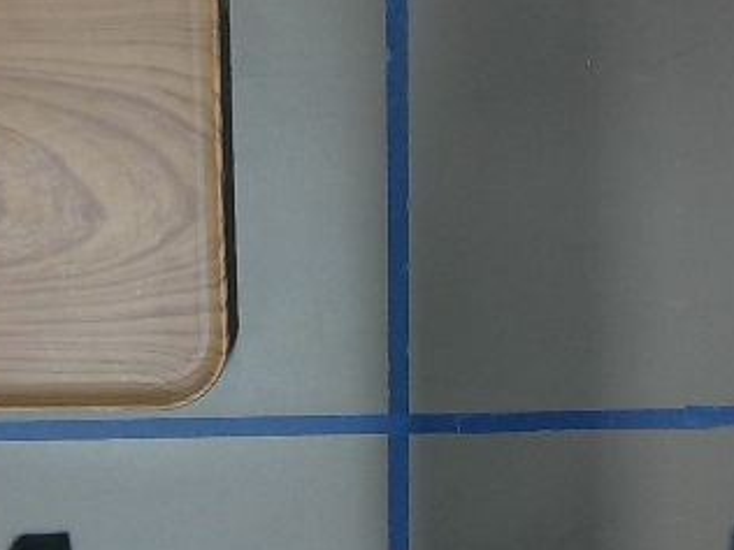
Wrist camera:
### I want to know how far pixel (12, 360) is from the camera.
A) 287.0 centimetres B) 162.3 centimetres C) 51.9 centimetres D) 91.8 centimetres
C) 51.9 centimetres

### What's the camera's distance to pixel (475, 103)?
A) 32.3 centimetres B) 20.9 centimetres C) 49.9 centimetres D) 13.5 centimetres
C) 49.9 centimetres

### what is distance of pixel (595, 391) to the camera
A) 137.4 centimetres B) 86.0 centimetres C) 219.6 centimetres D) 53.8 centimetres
D) 53.8 centimetres

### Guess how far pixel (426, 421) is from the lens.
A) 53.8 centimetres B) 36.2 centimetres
A) 53.8 centimetres

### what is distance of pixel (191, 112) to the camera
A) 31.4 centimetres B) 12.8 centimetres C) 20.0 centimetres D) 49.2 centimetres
D) 49.2 centimetres

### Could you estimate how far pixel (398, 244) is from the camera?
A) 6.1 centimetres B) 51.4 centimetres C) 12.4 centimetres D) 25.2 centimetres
B) 51.4 centimetres

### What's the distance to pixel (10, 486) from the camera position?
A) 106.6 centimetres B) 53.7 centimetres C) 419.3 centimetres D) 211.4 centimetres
B) 53.7 centimetres

